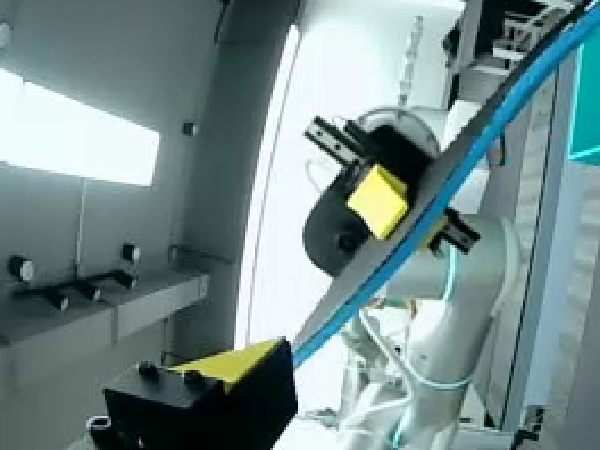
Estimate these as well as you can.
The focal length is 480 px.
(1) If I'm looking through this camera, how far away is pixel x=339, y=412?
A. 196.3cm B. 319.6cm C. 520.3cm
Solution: A.
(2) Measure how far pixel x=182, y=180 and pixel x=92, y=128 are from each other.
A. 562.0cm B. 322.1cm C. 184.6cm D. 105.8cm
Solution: B.
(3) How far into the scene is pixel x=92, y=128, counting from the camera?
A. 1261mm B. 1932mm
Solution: B.
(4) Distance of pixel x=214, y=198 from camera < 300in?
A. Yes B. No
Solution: A.
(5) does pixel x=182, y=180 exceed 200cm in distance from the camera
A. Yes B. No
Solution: A.
